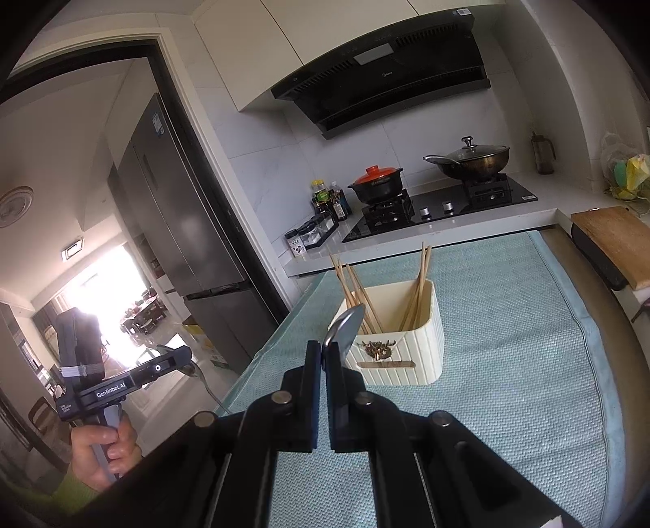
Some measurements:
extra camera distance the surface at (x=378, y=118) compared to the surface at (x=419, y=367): 69cm
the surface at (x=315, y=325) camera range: 65cm
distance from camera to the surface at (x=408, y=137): 102cm
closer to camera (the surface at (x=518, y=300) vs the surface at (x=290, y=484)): the surface at (x=290, y=484)
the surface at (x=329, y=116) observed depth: 99cm
